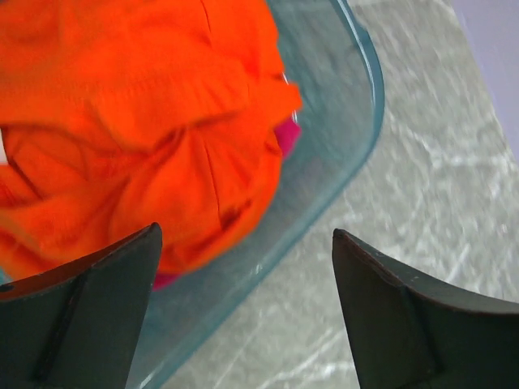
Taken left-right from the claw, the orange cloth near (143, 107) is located 57 mm left.
